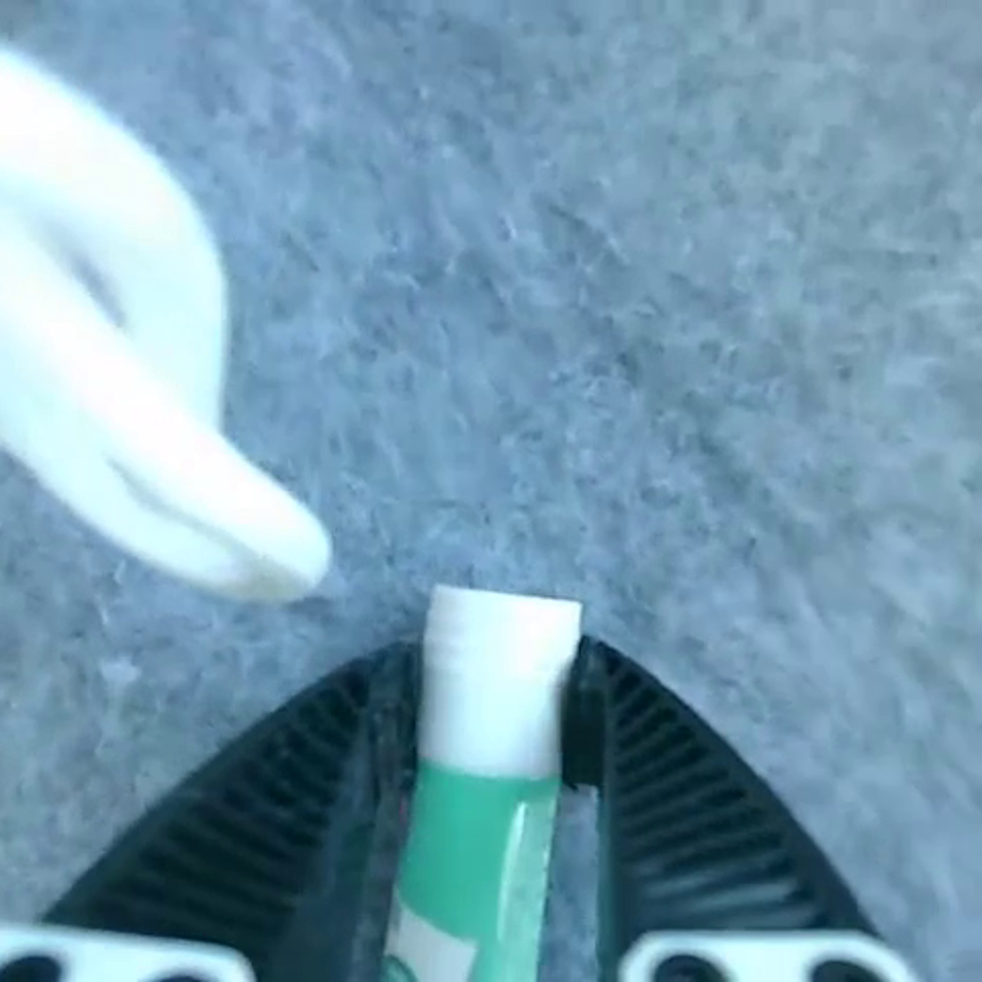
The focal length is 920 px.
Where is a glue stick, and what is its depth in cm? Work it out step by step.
Pixel: (498, 649)
Edges: (416, 783), (556, 801)
Apparent size = sqrt((556 - 416)**2 + (801 - 783)**2) = 141 px
Real size ~ 1.7 cm
Depth = focal length * real size / apparent size = 920 * 1.7 / 141 = 11.1 cm
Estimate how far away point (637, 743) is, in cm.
10.2
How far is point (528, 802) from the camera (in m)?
0.111
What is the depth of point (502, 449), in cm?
13.0
